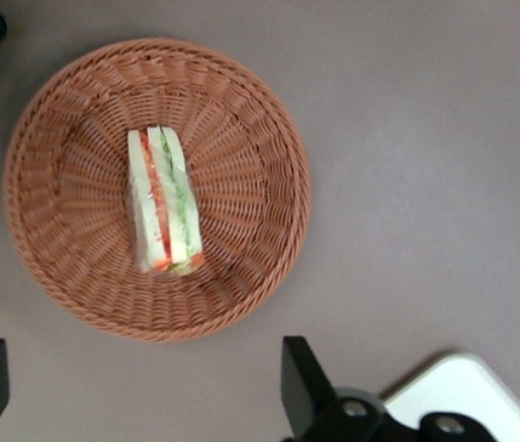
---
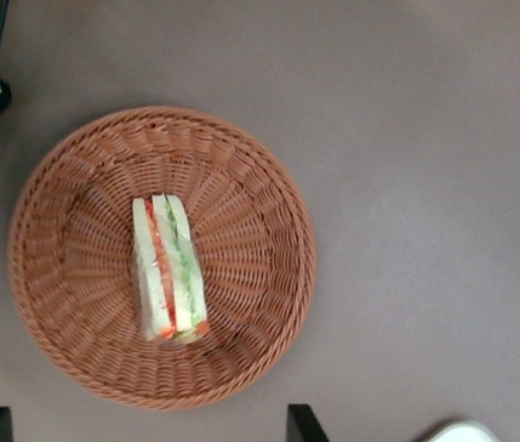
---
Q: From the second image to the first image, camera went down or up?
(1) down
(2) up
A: 1
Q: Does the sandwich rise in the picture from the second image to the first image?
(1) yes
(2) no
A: 1
